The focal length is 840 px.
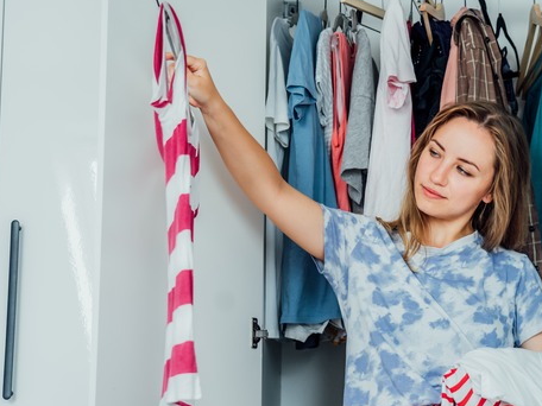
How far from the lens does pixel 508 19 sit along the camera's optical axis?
2.71 metres

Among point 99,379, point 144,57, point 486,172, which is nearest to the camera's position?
point 99,379

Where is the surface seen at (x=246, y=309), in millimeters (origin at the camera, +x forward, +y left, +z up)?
(1966, 56, -247)

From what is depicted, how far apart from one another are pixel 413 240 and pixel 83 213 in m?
0.68

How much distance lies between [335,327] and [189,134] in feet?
2.92

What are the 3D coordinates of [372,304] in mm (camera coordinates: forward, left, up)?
(1682, -204, -204)

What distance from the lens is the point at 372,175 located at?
2.11 m

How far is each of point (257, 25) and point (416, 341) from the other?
893mm

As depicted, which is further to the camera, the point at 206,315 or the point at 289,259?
the point at 289,259

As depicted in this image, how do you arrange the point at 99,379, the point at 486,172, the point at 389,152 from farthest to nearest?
1. the point at 389,152
2. the point at 486,172
3. the point at 99,379

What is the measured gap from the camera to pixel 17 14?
72.7 inches

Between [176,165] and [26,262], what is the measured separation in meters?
0.48

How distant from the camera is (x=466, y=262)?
1711 mm

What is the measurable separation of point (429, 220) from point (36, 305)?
828 mm

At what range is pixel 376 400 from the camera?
5.28ft

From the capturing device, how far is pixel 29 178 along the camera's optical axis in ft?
5.84

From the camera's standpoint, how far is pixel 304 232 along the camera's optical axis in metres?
1.75

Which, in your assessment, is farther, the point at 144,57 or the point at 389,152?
the point at 389,152

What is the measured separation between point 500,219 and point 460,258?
0.43 feet

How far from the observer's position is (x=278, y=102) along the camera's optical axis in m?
2.17

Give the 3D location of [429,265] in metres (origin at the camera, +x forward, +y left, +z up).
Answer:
(1.72, -0.33, -0.13)

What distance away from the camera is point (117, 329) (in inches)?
51.0

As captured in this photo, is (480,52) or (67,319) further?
(480,52)
